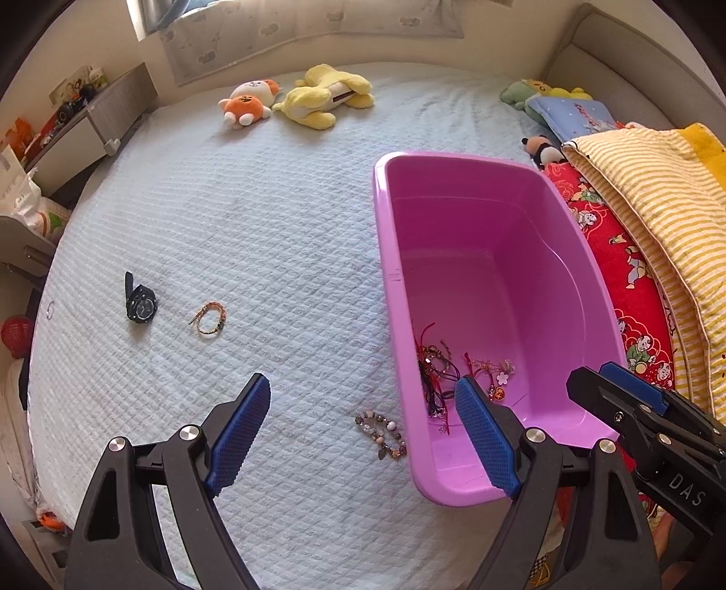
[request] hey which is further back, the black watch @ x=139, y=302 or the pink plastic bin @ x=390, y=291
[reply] The black watch
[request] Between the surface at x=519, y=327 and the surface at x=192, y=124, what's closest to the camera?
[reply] The surface at x=519, y=327
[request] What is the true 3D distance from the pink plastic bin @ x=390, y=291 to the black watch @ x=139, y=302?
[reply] 43.1 centimeters
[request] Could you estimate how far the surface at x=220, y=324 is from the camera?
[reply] 38.9 centimeters
